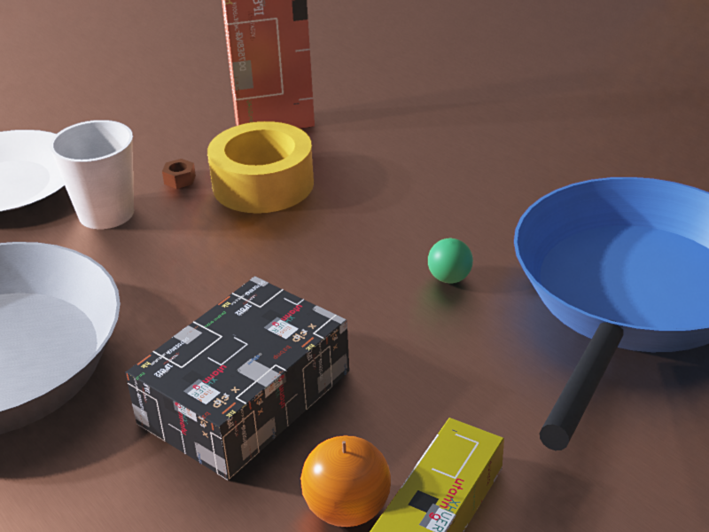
Depth-wise, how much farther is the spot at column 134, row 205 than the box @ column 239, row 375? Measure in inches. Reply in plain English.
=> It's 12.2 inches deeper.
Say how far the box @ column 239, row 375 is from the pan @ column 617, row 275. Measure in inches. Reply in plain English.
=> Best guess: 15.4 inches.
Report the depth value at the nut @ column 178, row 173. Measure in inches. Reply in plain English.
=> I'd estimate 45.2 inches.
Tell which is farther away: the spot at column 561, row 514 or the pan @ column 617, row 275. Reply in plain English.
=> The pan @ column 617, row 275 is further.
distance camera the spot at column 278, row 83
Measure in inches. Reply in plain English.
=> Estimated at 47.7 inches.
How far from the camera would you say the spot at column 292, row 277 is? Measure in inches. Reply in plain English.
=> The depth is 40.1 inches.
